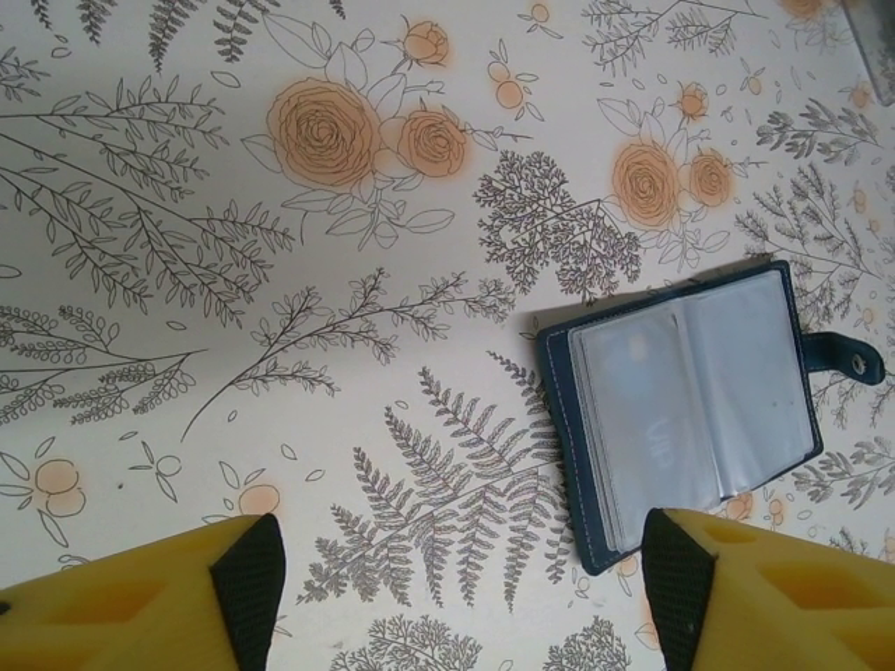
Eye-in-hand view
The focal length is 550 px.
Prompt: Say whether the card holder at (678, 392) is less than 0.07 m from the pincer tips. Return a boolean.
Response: false

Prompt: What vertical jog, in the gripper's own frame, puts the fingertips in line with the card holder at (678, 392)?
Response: down by 0.055 m

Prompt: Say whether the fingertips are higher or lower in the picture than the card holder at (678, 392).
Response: lower

